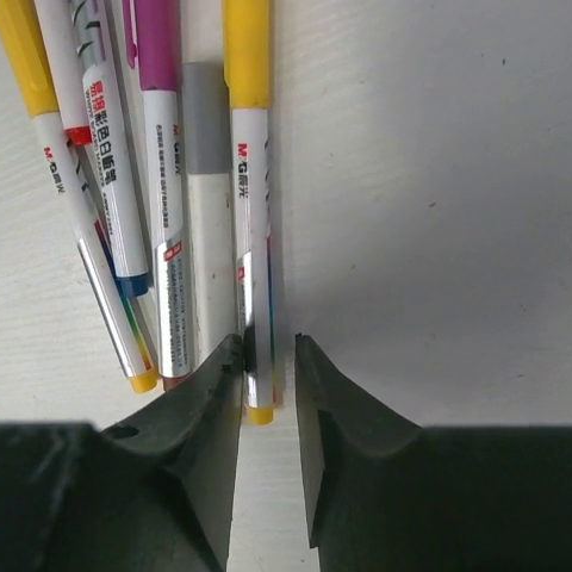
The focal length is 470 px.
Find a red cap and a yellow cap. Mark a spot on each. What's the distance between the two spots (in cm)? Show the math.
Red cap: pixel (79, 136), depth ≈ 14.7 cm
Yellow cap: pixel (16, 20), depth ≈ 13.9 cm
Difference in the image plane ≈ 3.6 cm
Depth difference = 14.7 − 13.9 = 0.8 cm
Total distance = √(difference in the image plane² + depth difference²) = √(3.6² + 0.8²) = 3.7 cm
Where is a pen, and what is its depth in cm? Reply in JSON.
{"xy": [156, 17], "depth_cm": 12.6}
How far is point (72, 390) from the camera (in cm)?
19.0
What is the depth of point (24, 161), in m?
0.165
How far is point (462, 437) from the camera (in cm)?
3.4
